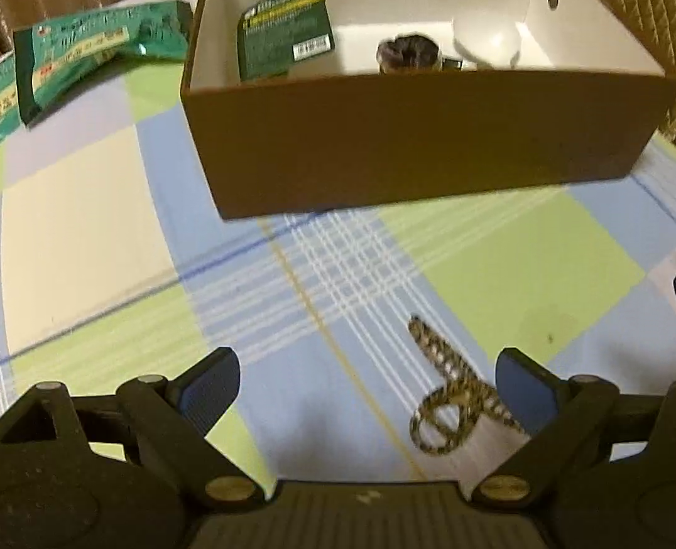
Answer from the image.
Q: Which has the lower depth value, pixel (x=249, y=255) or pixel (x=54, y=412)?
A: Pixel (x=54, y=412).
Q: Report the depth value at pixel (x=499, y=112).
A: 10.5 inches.
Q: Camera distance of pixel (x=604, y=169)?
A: 13.1 inches.
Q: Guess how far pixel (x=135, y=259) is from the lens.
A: 12.5 inches.
